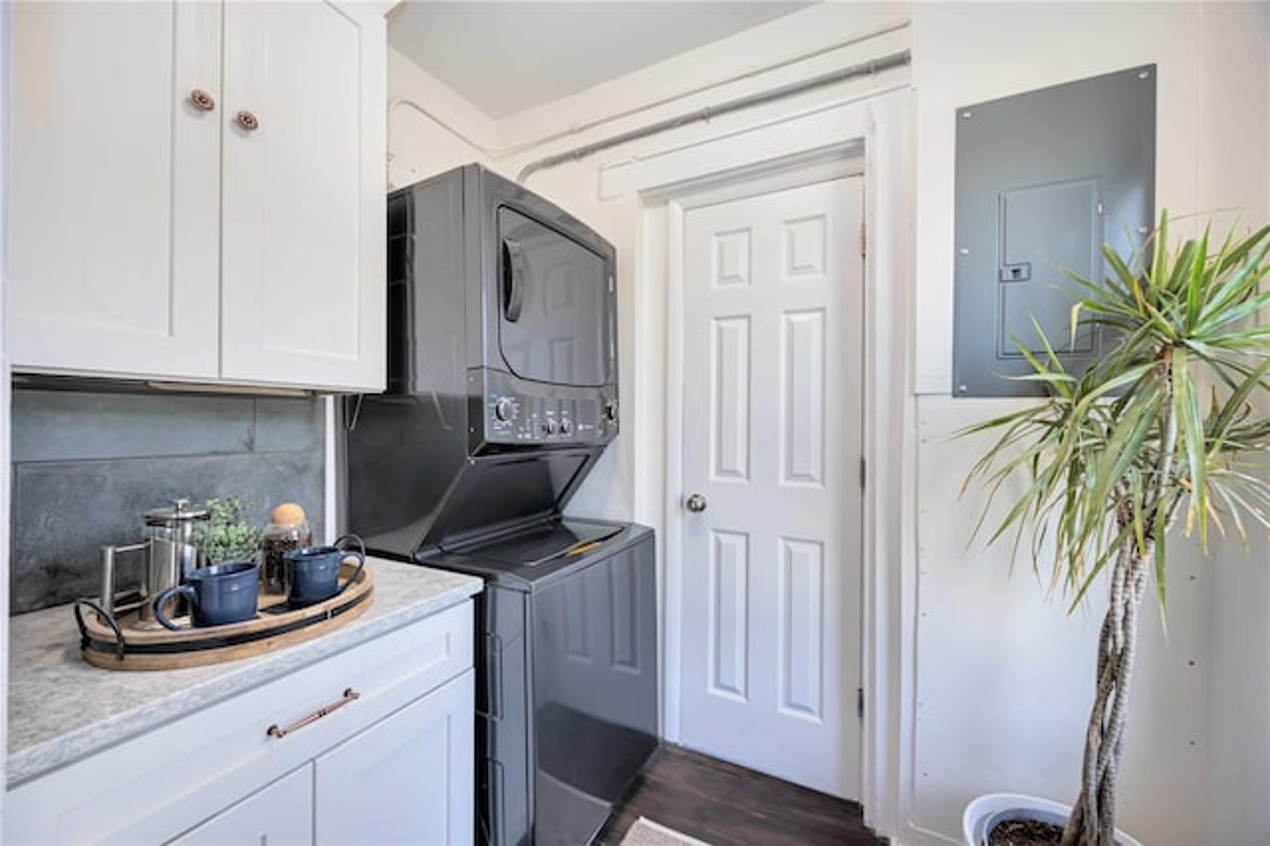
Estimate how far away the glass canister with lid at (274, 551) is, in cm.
122.0
